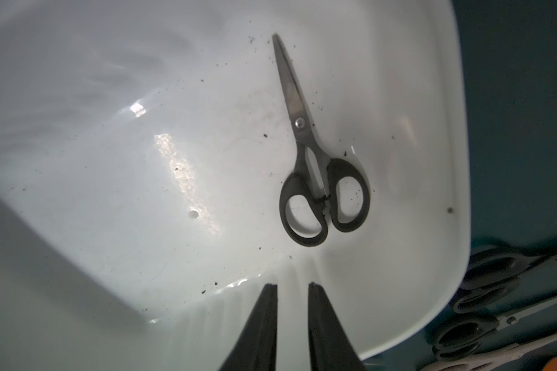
Question: Is the tool tip closer to the black-handled scissors seen at (337, 169) or the black scissors seen at (498, 266)?
Answer: the black-handled scissors

